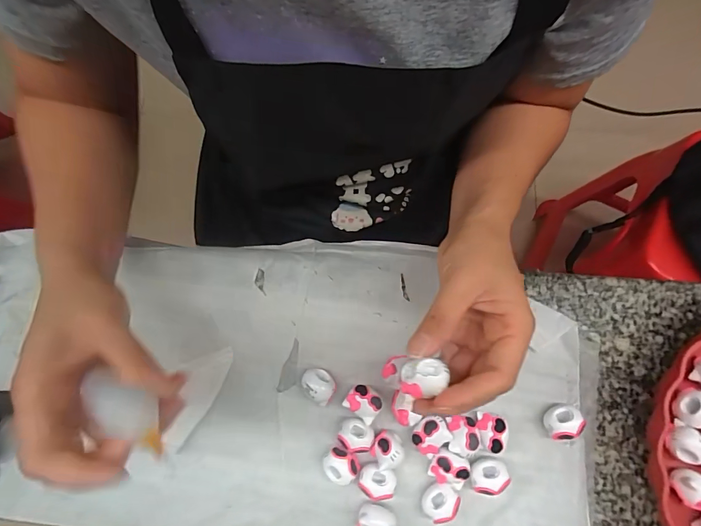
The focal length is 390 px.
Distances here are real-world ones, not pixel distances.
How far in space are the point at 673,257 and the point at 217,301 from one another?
63.3 cm

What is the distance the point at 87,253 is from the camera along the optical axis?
0.821ft

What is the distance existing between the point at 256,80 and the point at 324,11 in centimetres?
6.2

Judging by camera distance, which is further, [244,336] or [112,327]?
[244,336]

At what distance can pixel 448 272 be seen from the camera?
0.746 ft

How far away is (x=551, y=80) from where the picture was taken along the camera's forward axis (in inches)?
11.34

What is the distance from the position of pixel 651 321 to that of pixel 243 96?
0.346 m

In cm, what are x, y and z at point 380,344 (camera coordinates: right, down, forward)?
(2.3, 6.3, 29.9)

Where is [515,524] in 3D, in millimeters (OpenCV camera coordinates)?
(114, 181, 267)

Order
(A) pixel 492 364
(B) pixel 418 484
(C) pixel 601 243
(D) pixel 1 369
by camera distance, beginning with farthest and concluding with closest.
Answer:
(C) pixel 601 243, (D) pixel 1 369, (B) pixel 418 484, (A) pixel 492 364

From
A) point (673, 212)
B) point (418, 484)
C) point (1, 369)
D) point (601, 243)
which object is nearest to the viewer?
point (418, 484)

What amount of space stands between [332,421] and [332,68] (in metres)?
0.243

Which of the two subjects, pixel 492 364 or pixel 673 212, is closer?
pixel 492 364

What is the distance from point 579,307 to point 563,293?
16 millimetres

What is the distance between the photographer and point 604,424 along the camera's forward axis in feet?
0.934

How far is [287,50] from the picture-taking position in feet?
0.771

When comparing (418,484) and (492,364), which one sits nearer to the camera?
(492,364)

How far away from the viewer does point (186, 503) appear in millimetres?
279

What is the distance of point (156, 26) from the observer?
0.725ft

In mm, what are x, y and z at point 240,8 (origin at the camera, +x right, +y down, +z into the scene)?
(-62, -145, 219)

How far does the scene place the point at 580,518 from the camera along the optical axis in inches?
10.26

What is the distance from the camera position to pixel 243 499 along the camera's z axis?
0.276 metres

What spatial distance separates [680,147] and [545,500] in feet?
2.137
